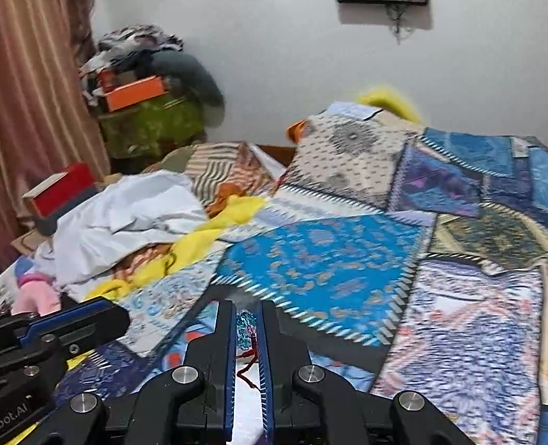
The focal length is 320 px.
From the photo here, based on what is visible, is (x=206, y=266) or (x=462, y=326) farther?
(x=206, y=266)

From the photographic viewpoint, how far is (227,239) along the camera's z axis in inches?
20.89

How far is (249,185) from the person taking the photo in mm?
1041

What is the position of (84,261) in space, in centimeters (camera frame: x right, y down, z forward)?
(-44.1, 9.0, 66.4)

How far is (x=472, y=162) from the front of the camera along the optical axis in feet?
2.165

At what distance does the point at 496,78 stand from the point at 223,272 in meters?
1.415

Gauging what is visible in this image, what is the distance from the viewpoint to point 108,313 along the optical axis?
14.5cm

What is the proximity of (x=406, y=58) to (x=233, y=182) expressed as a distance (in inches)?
37.58

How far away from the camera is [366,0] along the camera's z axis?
1076 millimetres

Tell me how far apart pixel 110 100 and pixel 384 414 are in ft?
5.261

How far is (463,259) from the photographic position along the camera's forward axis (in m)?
0.355

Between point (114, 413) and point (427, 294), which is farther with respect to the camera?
point (427, 294)

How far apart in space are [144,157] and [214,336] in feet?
5.496

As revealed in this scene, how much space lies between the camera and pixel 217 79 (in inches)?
66.04

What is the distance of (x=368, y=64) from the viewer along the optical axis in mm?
1310

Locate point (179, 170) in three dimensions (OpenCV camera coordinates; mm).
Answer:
(-338, -190, 1128)

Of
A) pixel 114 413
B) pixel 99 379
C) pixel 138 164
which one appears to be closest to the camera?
pixel 114 413
